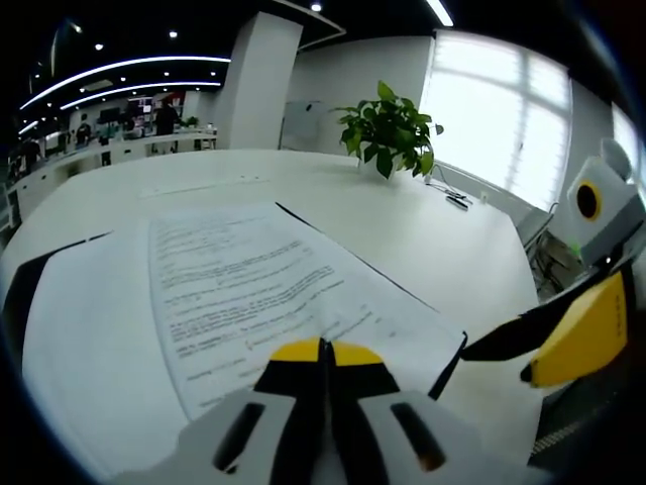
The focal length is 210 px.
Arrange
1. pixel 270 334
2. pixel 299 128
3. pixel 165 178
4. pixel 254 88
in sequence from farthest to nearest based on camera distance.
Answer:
pixel 299 128 > pixel 254 88 > pixel 165 178 > pixel 270 334

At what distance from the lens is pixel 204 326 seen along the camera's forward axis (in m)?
0.106

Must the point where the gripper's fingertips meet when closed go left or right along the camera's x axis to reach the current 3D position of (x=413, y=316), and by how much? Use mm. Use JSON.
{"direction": "right", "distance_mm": 64}

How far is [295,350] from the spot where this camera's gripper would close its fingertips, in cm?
3.3

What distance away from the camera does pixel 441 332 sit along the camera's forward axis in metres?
0.134

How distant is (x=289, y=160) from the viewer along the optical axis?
2.504 ft

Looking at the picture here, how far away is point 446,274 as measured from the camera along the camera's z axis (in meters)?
0.235

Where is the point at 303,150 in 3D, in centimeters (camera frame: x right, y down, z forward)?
(-34.9, -144.3, 310.3)

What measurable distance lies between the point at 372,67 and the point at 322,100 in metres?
0.943

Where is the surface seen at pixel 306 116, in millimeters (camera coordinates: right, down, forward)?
(-293, -1911, 2832)

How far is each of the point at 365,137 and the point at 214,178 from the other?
49.4cm

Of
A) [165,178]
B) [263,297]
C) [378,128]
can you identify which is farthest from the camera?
[378,128]

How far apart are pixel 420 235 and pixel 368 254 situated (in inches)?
5.53

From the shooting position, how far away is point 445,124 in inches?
68.38

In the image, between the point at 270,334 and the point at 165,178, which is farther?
the point at 165,178

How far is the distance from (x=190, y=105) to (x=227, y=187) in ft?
22.751

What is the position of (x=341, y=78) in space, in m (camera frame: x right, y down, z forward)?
(0.231, -2.359, 2.392)

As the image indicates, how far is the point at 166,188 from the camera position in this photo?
0.319m

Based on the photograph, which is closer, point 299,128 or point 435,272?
point 435,272

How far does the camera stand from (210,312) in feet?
0.383

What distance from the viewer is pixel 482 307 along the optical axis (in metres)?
0.185

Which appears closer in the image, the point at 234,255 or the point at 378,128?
the point at 234,255

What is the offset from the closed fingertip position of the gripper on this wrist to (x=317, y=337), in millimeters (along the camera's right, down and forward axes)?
(-8, -1, 3)

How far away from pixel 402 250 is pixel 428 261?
1.54 inches

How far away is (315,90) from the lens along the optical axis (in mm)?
2718

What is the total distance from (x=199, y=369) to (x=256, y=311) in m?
0.055

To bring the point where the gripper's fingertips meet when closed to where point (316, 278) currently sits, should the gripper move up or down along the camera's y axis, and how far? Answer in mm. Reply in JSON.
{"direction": "up", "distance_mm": 30}
